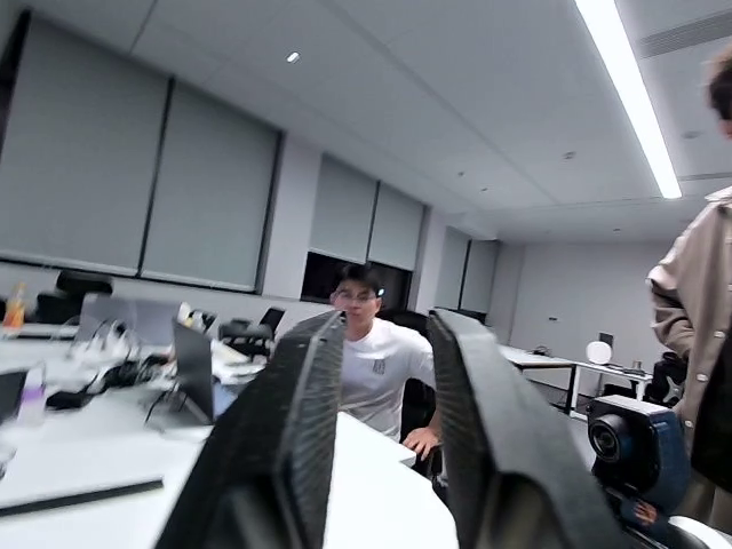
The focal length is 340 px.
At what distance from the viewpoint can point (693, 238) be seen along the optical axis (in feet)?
3.029

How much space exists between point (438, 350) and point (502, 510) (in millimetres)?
36

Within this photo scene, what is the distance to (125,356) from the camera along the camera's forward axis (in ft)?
3.905

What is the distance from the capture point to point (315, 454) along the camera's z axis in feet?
0.199

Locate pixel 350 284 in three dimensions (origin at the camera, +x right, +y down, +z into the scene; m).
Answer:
(-0.098, -0.047, 1.263)

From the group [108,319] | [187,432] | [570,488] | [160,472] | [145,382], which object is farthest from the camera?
[108,319]

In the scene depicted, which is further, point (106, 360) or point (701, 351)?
point (106, 360)

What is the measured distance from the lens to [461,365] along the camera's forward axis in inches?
2.64

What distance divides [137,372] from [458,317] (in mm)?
1195

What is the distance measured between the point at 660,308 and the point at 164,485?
1.272m

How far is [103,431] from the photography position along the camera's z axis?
0.752m

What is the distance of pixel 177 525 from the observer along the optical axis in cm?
4.7

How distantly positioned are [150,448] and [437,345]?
0.854 meters

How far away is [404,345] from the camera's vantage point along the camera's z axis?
4.359 feet

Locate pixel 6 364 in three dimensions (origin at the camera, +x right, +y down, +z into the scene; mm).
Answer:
(-1077, 194, 992)

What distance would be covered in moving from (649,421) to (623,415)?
1.6cm

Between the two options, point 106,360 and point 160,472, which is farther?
point 106,360

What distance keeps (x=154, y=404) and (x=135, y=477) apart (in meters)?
0.351

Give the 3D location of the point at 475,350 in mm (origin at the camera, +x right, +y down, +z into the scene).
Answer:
(19, 11, 69)

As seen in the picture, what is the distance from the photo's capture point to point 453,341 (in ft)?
0.234

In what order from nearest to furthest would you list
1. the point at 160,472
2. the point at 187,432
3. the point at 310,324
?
1. the point at 310,324
2. the point at 160,472
3. the point at 187,432

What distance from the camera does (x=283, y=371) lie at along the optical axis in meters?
0.067
